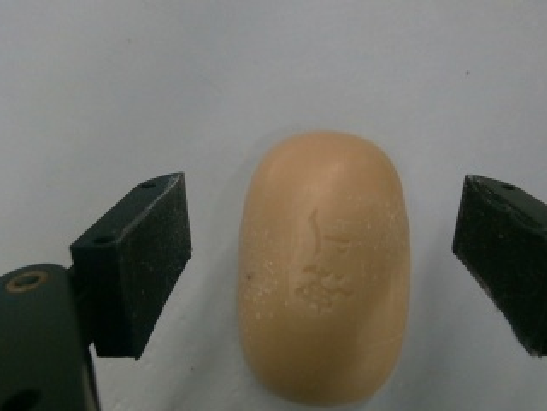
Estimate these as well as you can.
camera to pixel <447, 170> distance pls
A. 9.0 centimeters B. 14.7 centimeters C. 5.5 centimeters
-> B.
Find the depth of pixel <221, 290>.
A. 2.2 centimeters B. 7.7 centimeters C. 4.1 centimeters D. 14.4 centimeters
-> D.
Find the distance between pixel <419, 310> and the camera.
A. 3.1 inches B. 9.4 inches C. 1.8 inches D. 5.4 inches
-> D.
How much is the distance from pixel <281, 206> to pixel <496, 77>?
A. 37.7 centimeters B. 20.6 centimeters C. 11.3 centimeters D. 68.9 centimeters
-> C.
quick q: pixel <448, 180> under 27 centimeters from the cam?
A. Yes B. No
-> A.
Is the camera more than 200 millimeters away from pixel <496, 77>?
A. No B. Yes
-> A.
